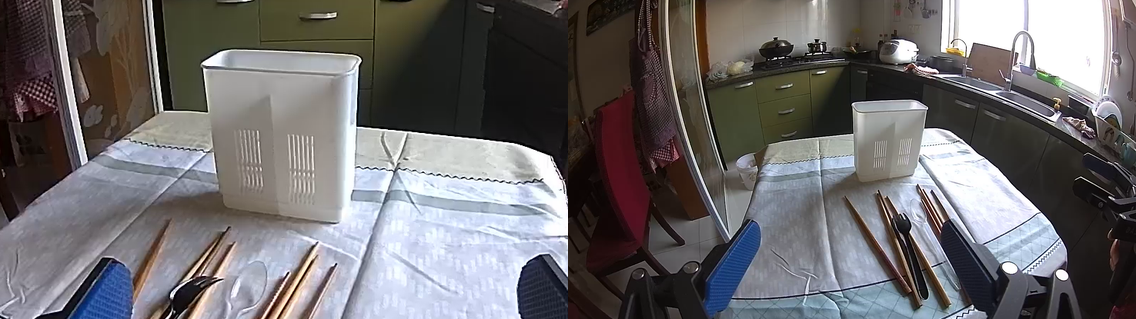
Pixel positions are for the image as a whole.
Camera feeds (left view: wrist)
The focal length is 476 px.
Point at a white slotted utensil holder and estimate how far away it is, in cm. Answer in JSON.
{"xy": [281, 133], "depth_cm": 43.1}
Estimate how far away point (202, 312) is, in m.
0.35
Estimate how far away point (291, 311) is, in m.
0.36
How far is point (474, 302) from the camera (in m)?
0.36
